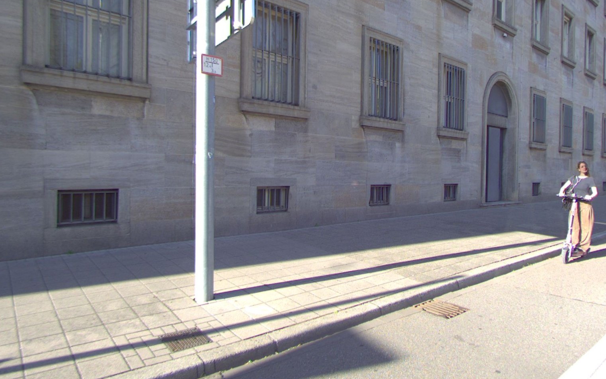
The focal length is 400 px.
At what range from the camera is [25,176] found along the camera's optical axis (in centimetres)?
568

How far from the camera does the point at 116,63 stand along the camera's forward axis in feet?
21.4

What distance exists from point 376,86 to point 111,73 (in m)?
6.28

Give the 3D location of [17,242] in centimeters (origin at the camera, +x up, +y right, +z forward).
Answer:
(-69, -391, 566)

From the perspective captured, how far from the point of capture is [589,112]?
19842 millimetres

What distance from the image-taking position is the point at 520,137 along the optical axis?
49.3 ft

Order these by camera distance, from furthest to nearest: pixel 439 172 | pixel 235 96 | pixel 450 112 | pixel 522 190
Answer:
1. pixel 522 190
2. pixel 450 112
3. pixel 439 172
4. pixel 235 96

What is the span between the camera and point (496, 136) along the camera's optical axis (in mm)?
14411

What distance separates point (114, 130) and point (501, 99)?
44.4 feet

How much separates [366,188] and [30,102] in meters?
6.98

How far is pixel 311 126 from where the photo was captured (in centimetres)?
874

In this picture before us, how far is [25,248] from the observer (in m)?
5.70

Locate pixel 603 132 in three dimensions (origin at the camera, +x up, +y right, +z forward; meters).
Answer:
(3.08, 17.06, 21.65)

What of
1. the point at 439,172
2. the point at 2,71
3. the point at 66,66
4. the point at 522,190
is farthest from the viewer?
the point at 522,190

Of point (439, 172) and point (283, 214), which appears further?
point (439, 172)

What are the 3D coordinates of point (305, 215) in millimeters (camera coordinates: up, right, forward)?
(-538, 76, 8724)

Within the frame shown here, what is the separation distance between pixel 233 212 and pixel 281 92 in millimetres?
2710

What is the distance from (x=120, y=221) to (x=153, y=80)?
227 cm

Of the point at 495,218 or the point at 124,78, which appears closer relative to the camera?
the point at 124,78

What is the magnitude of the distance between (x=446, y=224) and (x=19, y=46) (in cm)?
879

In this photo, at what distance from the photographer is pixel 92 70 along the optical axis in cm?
615

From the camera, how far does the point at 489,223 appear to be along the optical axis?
998cm
